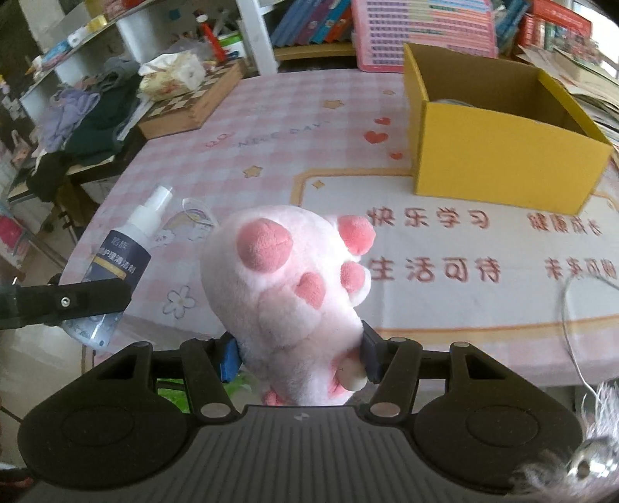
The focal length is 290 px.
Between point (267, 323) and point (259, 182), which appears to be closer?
point (267, 323)

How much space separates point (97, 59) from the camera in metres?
0.750

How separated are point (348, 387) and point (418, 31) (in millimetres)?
651

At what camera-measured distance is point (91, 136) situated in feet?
1.601

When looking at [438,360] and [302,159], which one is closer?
[438,360]

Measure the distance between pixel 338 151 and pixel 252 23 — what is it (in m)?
0.413

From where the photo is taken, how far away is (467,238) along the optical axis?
0.853 ft

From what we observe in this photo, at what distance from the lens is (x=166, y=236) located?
34.0 cm

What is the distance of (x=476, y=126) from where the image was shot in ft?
0.674

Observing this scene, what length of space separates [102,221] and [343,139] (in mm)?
404

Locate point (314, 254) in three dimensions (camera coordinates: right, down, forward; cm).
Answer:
(0.5, -0.1, 10.2)

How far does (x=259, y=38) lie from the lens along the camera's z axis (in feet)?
1.654

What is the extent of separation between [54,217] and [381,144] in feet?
7.157

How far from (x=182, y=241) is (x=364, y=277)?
0.904 feet

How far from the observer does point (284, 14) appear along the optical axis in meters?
0.512

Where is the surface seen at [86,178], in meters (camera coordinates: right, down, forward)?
(-0.518, -0.195, 0.545)

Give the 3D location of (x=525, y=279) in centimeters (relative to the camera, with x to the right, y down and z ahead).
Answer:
(22.4, 2.1, 22.2)

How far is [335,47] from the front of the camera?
1.752 ft

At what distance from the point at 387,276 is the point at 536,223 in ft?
0.666

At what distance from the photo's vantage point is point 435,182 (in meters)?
0.276

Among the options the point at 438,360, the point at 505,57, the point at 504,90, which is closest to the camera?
the point at 438,360

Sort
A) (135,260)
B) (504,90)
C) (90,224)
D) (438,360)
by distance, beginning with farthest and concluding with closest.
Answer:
(90,224)
(504,90)
(135,260)
(438,360)
